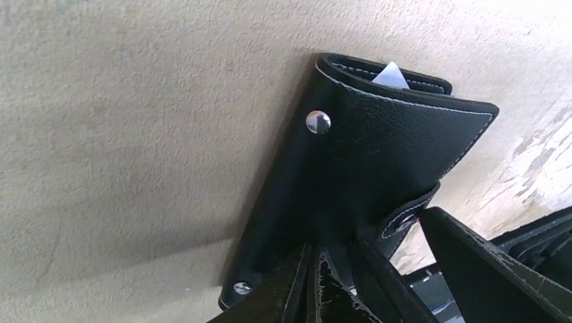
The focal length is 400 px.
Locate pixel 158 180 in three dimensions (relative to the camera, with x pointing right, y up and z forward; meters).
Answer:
(-0.035, -0.006, 0.115)

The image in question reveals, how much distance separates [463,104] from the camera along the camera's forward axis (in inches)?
5.04

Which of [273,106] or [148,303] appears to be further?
[148,303]

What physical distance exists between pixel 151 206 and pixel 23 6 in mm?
59

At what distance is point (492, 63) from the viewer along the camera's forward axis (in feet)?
0.515

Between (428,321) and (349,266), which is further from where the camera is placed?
(349,266)

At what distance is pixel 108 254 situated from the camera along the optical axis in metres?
0.123

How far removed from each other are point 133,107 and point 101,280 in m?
0.062

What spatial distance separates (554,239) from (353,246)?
0.354 meters

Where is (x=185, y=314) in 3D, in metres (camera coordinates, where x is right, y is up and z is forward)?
(-0.040, -0.062, 0.163)

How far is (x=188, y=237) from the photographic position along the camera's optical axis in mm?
135

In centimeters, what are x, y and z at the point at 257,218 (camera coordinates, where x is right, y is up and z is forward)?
(-0.9, -2.0, 13.7)

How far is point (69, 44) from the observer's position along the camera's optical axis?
0.275ft

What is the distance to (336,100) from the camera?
0.110 m

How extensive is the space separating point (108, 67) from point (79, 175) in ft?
0.096

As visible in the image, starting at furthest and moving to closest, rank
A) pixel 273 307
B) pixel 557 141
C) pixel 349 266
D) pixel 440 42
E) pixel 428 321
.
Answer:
pixel 557 141 → pixel 349 266 → pixel 440 42 → pixel 428 321 → pixel 273 307

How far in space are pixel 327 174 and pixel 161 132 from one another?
0.165 feet

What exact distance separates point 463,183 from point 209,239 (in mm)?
149

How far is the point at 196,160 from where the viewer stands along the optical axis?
0.382ft

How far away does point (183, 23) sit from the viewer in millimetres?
91

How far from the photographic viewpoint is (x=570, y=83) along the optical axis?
0.672 ft

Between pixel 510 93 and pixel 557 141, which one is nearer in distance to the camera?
pixel 510 93

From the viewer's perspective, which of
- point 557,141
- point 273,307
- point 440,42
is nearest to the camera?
point 273,307
